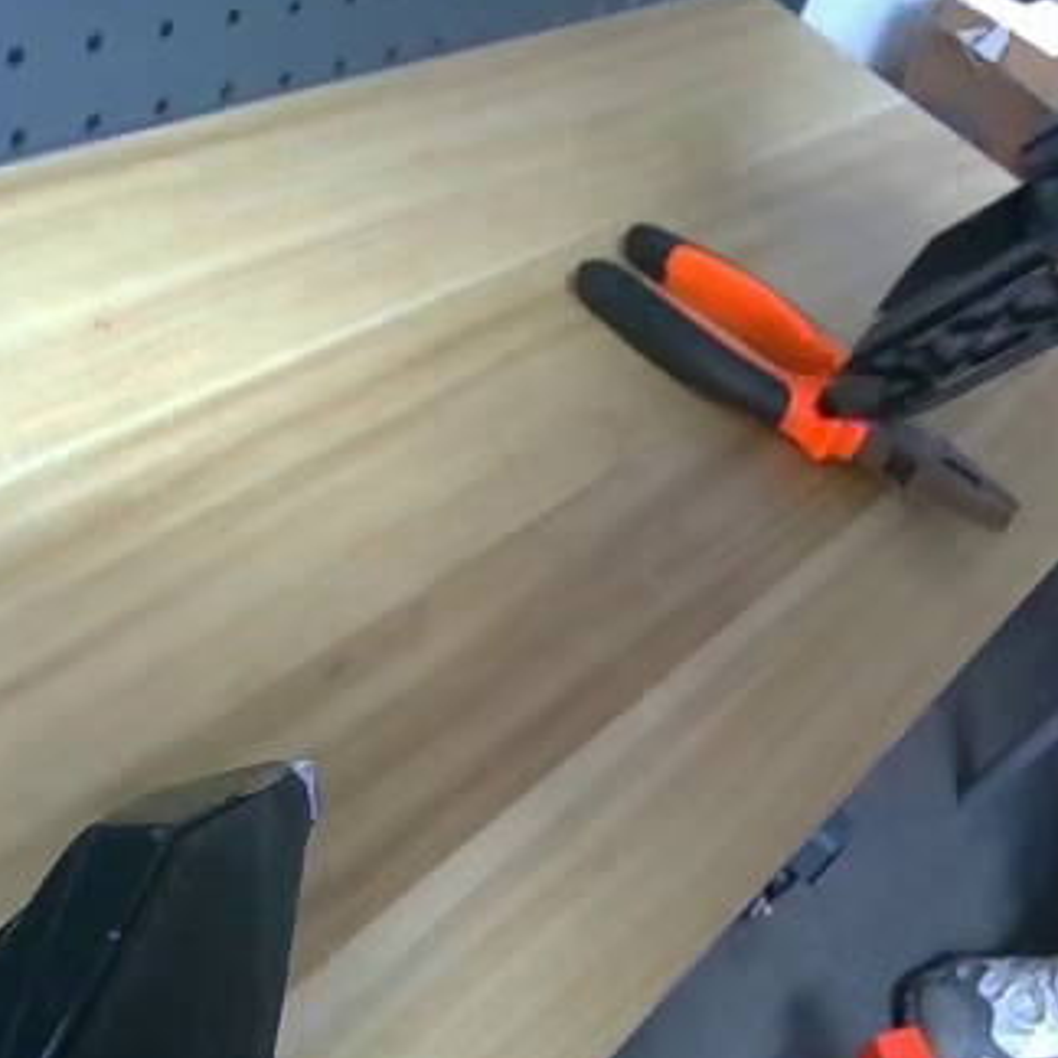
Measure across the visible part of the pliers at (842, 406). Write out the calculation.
Actual size ≈ 15.0 cm
Edges: (612, 262), (1011, 512)
Size in pixels = √((1011 - 612)² + (512 - 262)²) = 471 px
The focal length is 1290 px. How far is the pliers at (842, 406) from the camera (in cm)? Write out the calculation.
Depth = focal length × actual size / size in pixels = 1290 × 15.0 / 471 = 41.1 cm
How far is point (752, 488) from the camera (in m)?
0.39
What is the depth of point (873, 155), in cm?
54.6
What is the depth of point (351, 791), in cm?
28.1
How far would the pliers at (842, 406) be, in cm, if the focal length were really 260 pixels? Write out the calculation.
Depth = focal length × actual size / size in pixels = 260 × 15.0 / 471 = 8.3 cm
